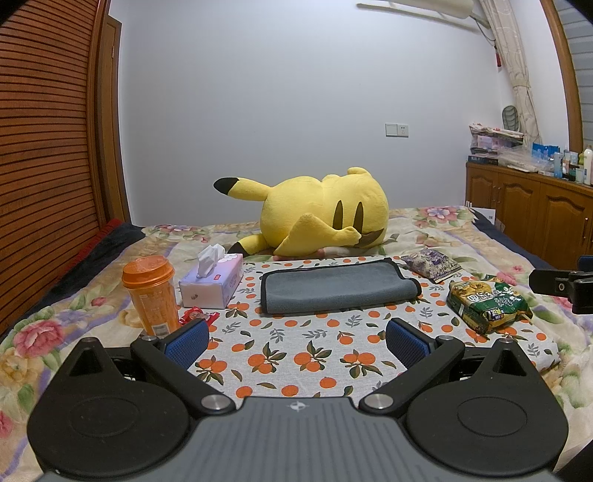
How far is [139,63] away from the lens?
138.4 cm

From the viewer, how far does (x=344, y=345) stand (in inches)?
15.13

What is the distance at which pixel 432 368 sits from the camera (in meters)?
0.07

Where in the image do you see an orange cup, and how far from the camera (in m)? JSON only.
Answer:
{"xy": [149, 292], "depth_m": 0.337}

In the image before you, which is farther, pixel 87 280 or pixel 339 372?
pixel 87 280

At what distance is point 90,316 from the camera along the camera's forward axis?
1.438ft

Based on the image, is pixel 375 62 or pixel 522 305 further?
pixel 375 62

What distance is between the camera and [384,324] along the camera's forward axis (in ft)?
1.40

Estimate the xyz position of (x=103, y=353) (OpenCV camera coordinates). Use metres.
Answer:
(-0.066, 0.032, 0.071)

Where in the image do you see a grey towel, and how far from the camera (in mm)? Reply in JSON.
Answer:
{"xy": [339, 287], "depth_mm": 534}

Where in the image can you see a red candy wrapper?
(196, 315)

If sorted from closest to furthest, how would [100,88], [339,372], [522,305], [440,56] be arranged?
1. [339,372]
2. [522,305]
3. [100,88]
4. [440,56]

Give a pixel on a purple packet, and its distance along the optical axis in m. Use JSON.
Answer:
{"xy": [431, 265], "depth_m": 0.570}

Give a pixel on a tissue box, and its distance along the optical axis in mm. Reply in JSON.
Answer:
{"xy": [213, 281], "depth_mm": 481}

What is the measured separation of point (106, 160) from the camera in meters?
1.44

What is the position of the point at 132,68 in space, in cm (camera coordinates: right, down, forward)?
(-122.9, -138.3, 139.0)

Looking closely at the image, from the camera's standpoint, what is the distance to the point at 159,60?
1.40 m

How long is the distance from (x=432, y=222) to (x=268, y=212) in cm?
67.2

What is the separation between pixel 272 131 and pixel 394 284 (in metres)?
1.47

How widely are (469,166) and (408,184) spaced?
0.53m

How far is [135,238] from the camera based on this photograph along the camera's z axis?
2.781 feet

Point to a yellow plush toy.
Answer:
[318, 213]

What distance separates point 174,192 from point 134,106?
29.45 inches
